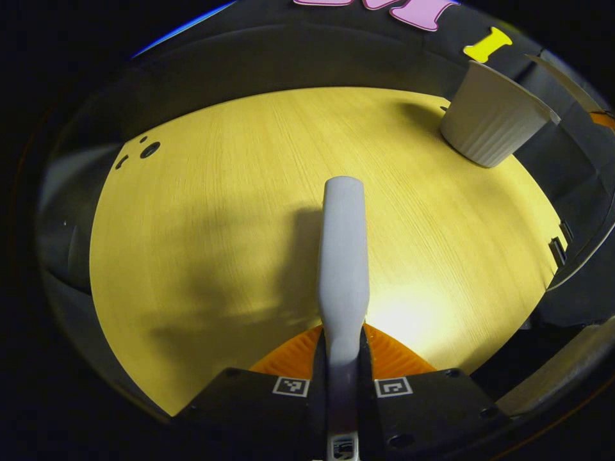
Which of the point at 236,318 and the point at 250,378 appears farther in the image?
the point at 236,318

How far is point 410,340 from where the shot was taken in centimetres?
17.0

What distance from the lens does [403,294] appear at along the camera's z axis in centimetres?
19.5

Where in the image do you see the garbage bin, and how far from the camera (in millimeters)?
[492,124], 195 millimeters

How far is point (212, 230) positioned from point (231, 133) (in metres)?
0.20

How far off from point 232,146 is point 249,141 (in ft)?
0.09

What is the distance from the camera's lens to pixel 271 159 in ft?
0.90

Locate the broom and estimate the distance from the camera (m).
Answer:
(343, 257), 0.120 m

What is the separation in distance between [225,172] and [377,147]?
236mm

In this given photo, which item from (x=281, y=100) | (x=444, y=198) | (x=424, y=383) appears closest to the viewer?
(x=424, y=383)

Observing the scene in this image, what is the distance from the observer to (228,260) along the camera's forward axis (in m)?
0.21

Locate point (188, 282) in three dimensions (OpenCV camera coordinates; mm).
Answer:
(-140, 65, 202)

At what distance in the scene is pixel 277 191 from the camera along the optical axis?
0.819 feet

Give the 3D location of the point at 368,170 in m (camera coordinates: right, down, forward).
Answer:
(0.083, -0.097, 0.269)

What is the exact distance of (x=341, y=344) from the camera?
0.320 feet

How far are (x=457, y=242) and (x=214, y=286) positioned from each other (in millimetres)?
308

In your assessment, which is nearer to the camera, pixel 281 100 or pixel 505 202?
pixel 505 202

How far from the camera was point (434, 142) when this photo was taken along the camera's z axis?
0.31m

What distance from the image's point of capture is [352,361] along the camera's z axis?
9.2 cm
